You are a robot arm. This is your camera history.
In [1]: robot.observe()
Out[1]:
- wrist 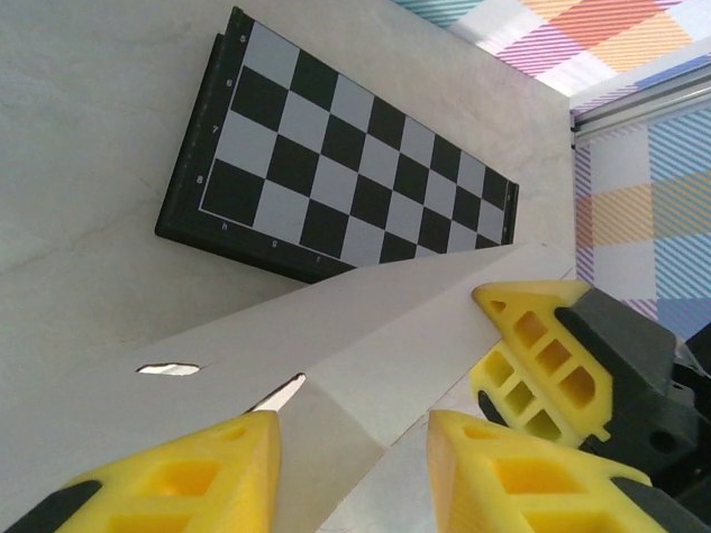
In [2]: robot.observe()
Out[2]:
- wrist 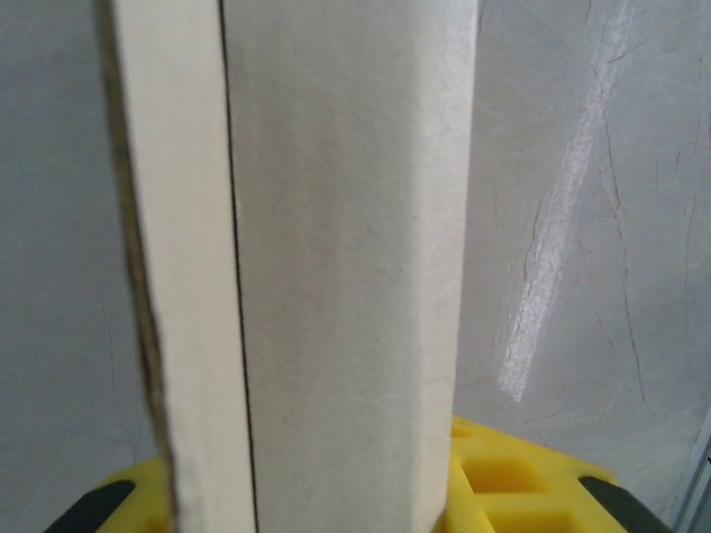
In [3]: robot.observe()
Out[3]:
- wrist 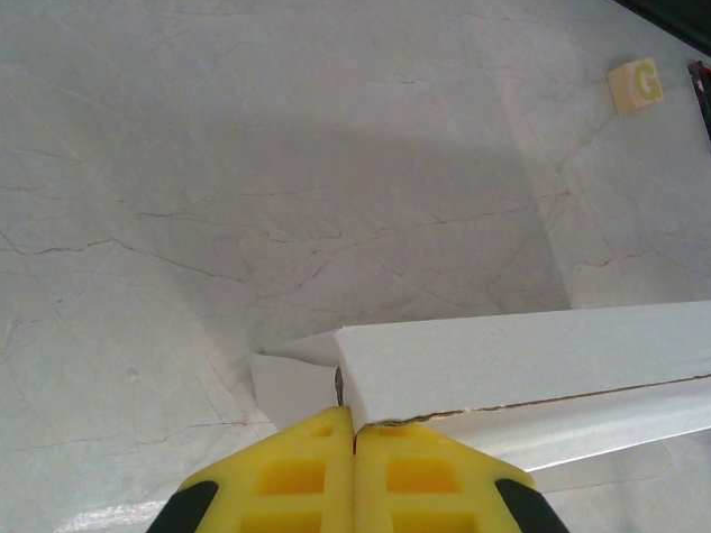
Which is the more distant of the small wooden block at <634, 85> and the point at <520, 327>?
Farther: the small wooden block at <634, 85>

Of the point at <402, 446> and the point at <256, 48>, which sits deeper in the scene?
The point at <256, 48> is further away.

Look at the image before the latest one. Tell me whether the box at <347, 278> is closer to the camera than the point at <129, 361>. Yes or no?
yes

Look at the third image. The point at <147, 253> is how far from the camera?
Its depth is about 0.196 meters.

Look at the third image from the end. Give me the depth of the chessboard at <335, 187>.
That's 0.372 meters.

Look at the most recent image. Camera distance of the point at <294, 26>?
Around 0.225 meters.

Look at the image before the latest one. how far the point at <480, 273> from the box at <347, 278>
approx 0.145 meters

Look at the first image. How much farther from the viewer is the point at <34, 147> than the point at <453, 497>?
It's 0.212 meters deeper.

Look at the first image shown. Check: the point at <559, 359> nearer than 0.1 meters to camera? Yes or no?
no

